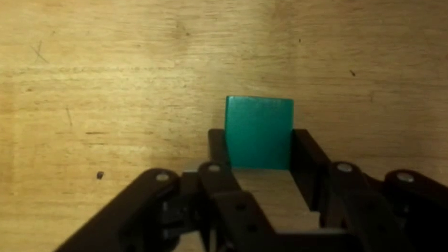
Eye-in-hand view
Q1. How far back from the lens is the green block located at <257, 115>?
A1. ~16.5 centimeters

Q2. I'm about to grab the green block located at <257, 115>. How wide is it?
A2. ~3.0 centimeters

